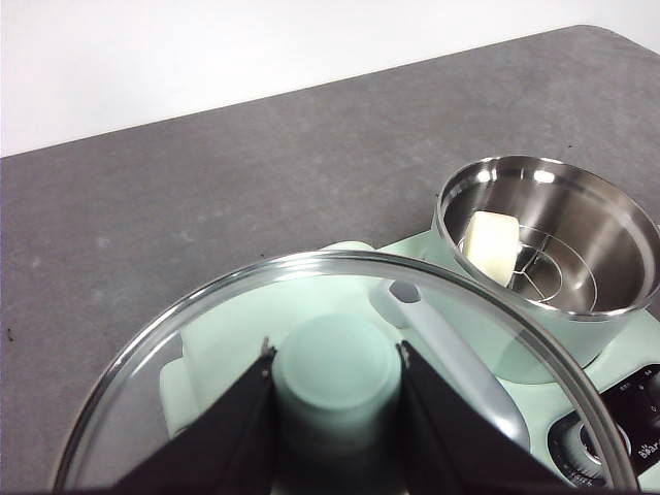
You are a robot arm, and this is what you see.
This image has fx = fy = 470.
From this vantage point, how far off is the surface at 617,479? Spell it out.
thirteen centimetres

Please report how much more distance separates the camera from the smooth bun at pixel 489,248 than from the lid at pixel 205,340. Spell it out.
eighteen centimetres

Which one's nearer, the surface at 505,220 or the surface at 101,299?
the surface at 505,220

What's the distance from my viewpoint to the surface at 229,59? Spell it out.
sixty-four centimetres

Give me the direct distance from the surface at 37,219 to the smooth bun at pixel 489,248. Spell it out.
forty-seven centimetres

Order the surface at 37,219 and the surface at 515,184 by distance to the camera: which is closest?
the surface at 515,184

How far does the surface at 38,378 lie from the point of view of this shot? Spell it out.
thirty-nine centimetres

